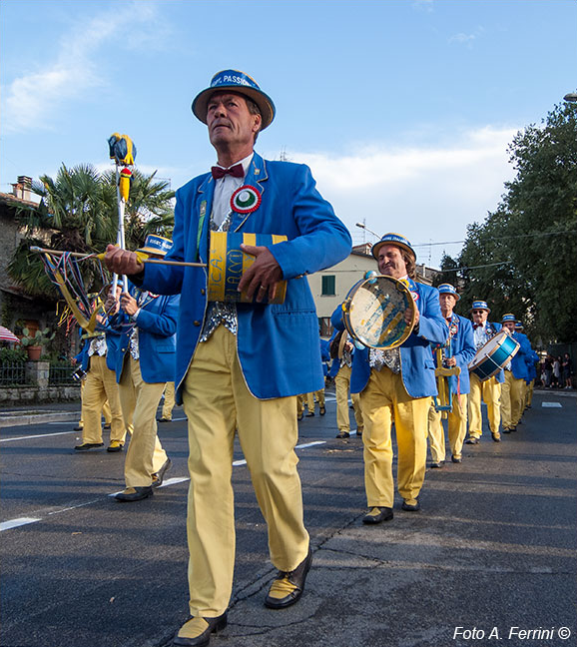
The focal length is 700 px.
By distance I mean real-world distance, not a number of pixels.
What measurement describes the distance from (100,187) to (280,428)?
18.1 meters

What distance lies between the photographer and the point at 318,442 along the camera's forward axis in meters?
11.0

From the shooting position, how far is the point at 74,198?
21.1m

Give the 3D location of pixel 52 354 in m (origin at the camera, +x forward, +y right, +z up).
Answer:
(21.64, -7.27, -0.97)

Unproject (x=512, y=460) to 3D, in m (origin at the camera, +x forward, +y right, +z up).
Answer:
(8.92, 2.85, -1.74)

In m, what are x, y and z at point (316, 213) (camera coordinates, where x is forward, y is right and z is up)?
(3.27, 0.13, 0.51)

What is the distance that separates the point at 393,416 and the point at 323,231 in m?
2.90

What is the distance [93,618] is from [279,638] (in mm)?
835

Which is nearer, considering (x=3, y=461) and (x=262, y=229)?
(x=3, y=461)

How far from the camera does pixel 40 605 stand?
3191 mm

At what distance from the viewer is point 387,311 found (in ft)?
17.2

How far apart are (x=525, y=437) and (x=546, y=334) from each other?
21.6 metres

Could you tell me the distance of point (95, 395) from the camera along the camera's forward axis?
9766mm

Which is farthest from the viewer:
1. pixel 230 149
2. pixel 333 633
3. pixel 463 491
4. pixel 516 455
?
pixel 516 455

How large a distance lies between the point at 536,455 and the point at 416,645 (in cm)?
708

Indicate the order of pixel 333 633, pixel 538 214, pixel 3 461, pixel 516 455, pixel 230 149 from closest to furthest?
1. pixel 3 461
2. pixel 333 633
3. pixel 230 149
4. pixel 516 455
5. pixel 538 214

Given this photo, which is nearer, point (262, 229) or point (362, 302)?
point (262, 229)

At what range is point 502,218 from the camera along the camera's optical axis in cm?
4297

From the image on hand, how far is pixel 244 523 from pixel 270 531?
181 cm

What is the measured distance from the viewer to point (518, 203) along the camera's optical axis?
3459 cm

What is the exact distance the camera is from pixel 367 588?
3484mm

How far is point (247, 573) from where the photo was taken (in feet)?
12.2

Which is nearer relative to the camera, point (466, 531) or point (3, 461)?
point (3, 461)
